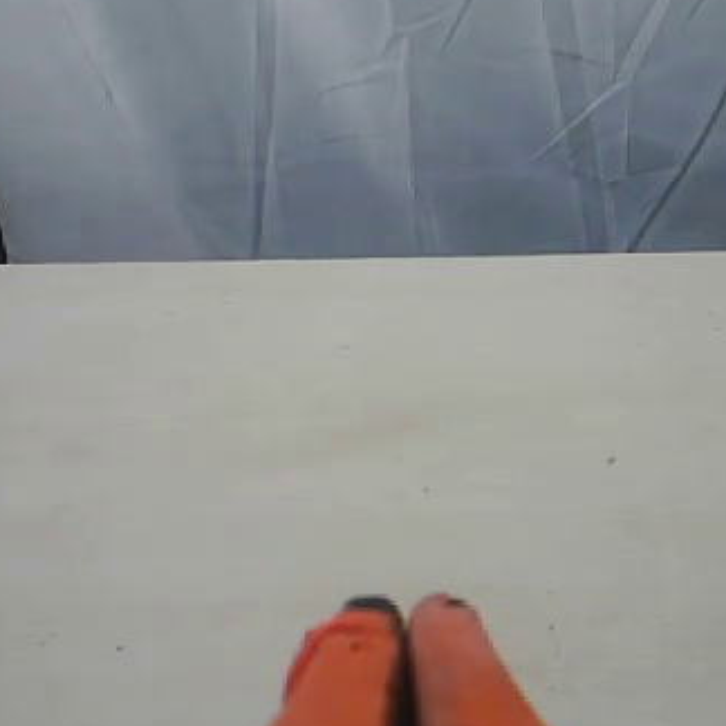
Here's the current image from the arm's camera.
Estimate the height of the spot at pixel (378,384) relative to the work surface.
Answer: 0.000 metres.
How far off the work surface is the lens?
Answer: 0.278 metres.
